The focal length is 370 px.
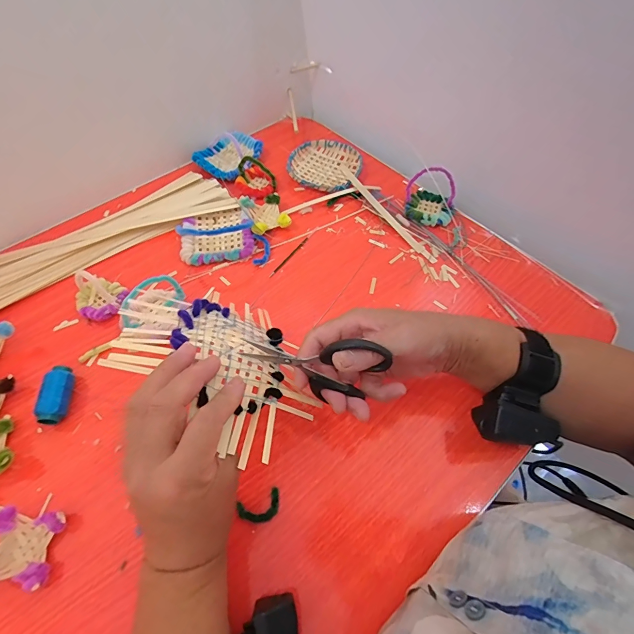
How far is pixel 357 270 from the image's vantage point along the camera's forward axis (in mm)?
466

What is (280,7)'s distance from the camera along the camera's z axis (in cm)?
53.2

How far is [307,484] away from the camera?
33.1cm

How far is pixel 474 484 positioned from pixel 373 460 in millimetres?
91

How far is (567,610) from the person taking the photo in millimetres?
188

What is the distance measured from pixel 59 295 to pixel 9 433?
163 mm

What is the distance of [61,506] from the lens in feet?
1.066

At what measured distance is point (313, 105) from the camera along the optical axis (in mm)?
671

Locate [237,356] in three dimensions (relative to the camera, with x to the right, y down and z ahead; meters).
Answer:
(-0.063, 0.031, 0.289)

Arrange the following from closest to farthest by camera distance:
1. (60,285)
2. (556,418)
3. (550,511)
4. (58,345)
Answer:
1. (550,511)
2. (556,418)
3. (58,345)
4. (60,285)

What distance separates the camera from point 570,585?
198 millimetres

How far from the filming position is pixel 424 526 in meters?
0.315

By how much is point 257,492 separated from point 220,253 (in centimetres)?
28.5

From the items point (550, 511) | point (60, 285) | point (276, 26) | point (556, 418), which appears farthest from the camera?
point (276, 26)

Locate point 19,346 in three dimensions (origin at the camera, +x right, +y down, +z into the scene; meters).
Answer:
(-0.327, 0.032, 0.403)

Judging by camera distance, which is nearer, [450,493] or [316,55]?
[450,493]

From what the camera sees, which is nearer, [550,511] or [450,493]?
[550,511]

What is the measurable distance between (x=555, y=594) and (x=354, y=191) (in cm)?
46.6

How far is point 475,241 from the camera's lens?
1.615 feet

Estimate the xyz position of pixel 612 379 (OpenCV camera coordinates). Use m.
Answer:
(0.252, 0.054, 0.313)

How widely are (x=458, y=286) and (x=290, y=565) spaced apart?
13.61 inches

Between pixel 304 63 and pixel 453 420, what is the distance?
60.4 cm

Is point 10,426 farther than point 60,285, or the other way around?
point 60,285
